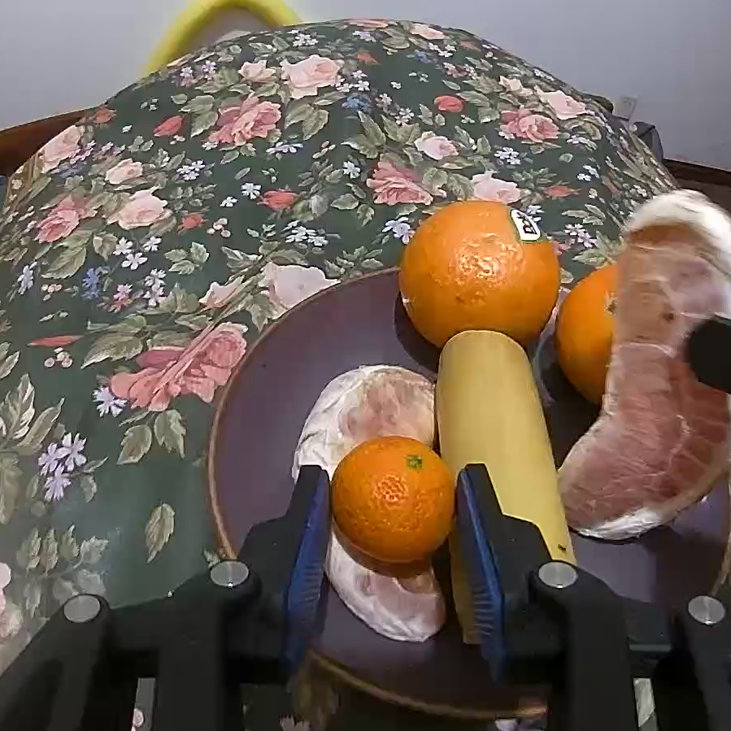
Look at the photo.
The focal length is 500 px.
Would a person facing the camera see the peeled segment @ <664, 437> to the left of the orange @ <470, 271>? yes
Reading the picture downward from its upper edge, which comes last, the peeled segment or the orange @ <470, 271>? the peeled segment
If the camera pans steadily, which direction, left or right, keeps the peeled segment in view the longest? right
